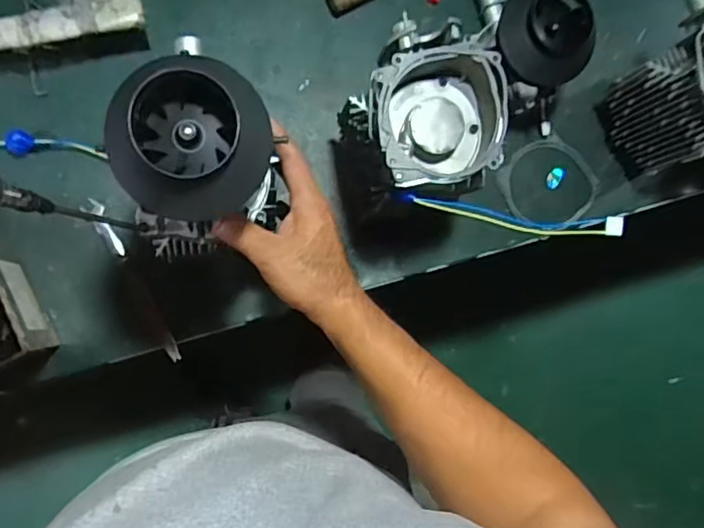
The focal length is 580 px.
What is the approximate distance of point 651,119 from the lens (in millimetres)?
716

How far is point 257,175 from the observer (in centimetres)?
40.0

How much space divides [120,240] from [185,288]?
0.313ft

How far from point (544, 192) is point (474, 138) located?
24.8 centimetres

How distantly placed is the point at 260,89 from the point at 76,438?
42.42 inches

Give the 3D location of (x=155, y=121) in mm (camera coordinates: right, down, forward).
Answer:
(-132, -92, 392)

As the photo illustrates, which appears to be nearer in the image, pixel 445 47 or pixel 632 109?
pixel 445 47

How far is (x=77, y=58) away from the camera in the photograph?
0.678 m

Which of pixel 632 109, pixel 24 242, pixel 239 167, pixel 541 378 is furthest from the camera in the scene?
pixel 541 378

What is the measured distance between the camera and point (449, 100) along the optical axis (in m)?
0.568

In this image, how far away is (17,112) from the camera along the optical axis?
2.183 feet

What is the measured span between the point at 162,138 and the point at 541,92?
1.812ft

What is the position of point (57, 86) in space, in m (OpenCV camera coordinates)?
(-0.339, -0.200, 0.674)

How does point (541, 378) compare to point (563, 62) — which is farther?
point (541, 378)

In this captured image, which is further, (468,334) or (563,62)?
(468,334)

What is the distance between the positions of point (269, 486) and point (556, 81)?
1.805 ft

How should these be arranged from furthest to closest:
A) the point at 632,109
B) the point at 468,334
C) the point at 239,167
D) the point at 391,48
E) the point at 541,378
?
the point at 541,378, the point at 468,334, the point at 632,109, the point at 391,48, the point at 239,167

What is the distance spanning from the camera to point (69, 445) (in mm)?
1354

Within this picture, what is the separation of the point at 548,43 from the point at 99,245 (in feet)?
1.803

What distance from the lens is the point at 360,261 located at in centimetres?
73.0

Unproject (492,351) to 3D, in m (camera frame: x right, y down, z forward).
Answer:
(0.365, 0.239, 1.525)

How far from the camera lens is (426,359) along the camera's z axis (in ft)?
1.407

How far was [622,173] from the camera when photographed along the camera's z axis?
0.809 metres
